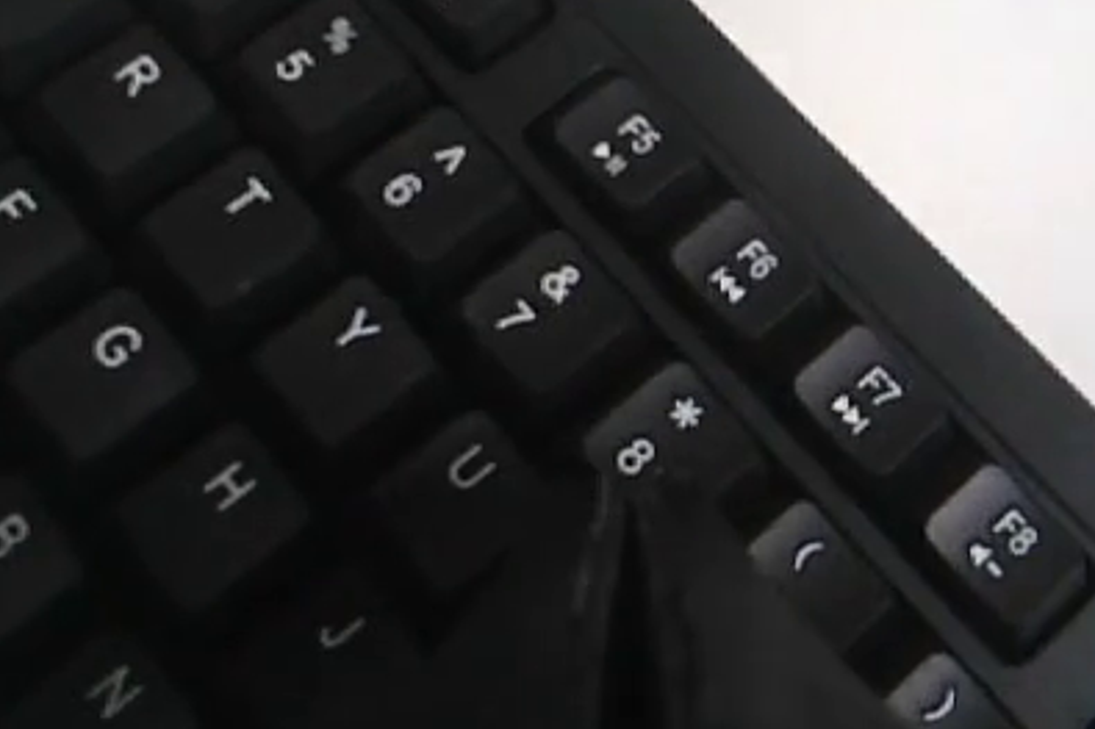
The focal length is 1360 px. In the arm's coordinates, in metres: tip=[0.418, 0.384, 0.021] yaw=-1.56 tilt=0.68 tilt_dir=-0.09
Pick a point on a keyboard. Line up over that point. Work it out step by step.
Keyboard: pixel (242, 187)
Going straight down, the gripper lands at: (614, 652)
Error right in the image ≈ -0.040 m
Error up in the image ≈ 0.046 m
Image right, in the arm's axes = (cos(yaw), sin(yaw)) = (cos(-1.56), sin(-1.56)) = (0.011, -1.000)
Image up, in the arm's axes = (-sin(yaw), cos(yaw)) = (1.000, 0.011)
Move = error right × image right + error up × image up = -0.040 × (0.011, -1.000) + 0.046 × (1.000, 0.011) = (0.046, 0.041) m
New position = tip + move = (0.418, 0.384) + (0.046, 0.041) = (0.464, 0.425) m
Distance to move = √(0.046² + 0.041²) = 0.062 m
Lined up to begin with (within 0.02 m)? 0.062 ≥ 0.02, so no
